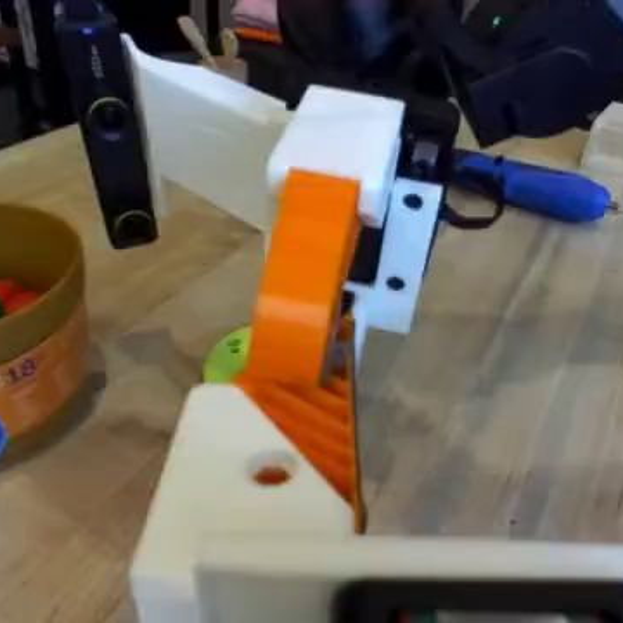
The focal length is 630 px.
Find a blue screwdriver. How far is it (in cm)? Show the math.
Location: (552, 192)
Endpoints: (528, 210), (537, 167)
Apparent size = √((537 - 528)² + (210 - 167)²) = 44 px
Physical size ≈ 4.4 cm
Distance = focal length · physical size / apparent size = 630 · 4.4 / 44 = 63.0 cm
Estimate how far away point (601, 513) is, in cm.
35.4
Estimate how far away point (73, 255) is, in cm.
35.5
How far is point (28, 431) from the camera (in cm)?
33.3
